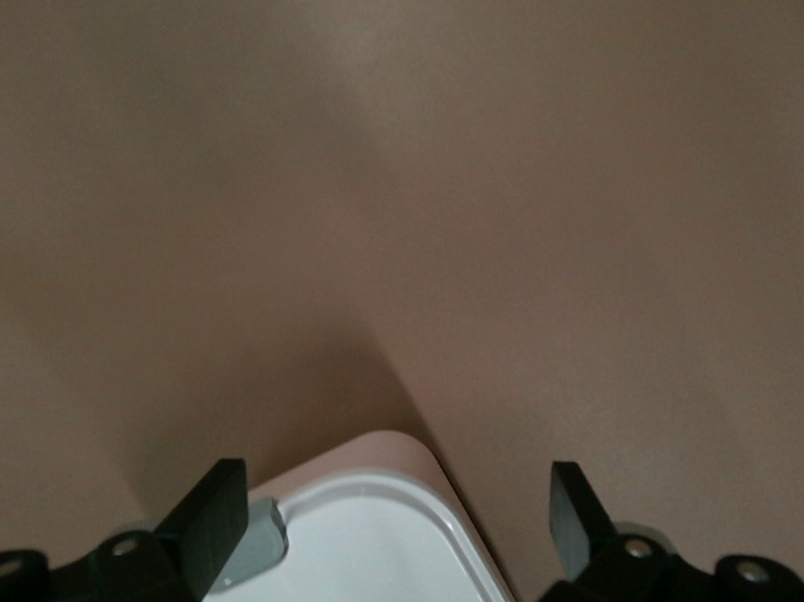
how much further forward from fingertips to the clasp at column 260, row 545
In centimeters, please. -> The clasp at column 260, row 545 is 10.0 centimeters ahead.
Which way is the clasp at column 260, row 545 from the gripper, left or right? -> Left!
